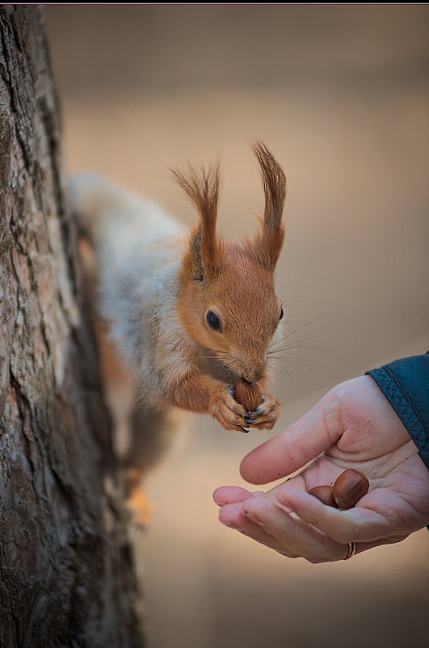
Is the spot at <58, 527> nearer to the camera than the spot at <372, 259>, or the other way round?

spot at <58, 527>

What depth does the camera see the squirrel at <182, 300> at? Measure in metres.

0.403

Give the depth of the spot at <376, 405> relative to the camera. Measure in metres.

0.370

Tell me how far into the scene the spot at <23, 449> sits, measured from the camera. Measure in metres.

0.386

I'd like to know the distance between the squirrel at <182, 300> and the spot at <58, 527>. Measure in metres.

0.124

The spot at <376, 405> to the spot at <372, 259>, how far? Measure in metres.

0.182

